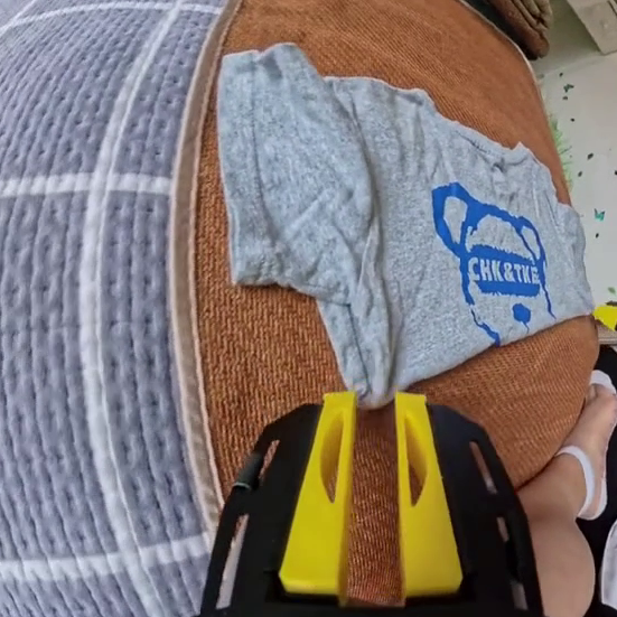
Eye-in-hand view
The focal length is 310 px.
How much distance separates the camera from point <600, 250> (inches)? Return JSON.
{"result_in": 71.0}

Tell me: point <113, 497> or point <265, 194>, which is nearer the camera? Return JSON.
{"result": "point <113, 497>"}

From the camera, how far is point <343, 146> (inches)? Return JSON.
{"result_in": 14.1}

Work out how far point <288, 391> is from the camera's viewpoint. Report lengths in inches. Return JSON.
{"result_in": 11.8}

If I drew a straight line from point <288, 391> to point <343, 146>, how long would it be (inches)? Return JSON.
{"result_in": 11.2}

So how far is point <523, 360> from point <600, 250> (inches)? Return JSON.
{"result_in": 91.7}

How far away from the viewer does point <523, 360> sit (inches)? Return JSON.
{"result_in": 19.7}

